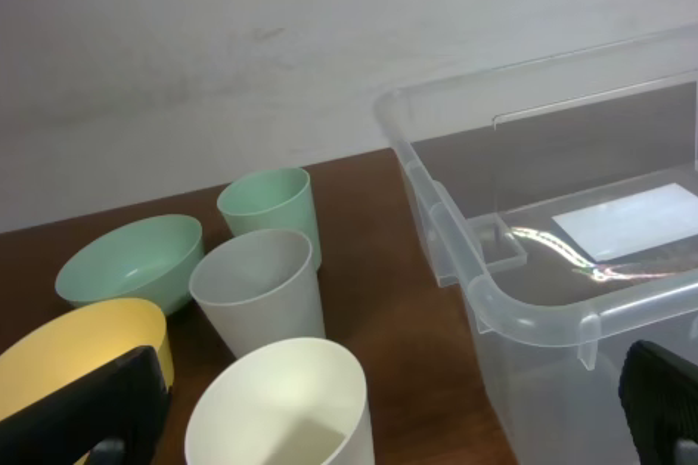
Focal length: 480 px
To push the yellow bowl seen at 112,325 aside, should the gripper travel along the right or left part of the frame?
Options: left | right
left

Which image direction, left or right, takes a centred tool toward the yellow bowl seen at 112,325?
Options: right | left
left

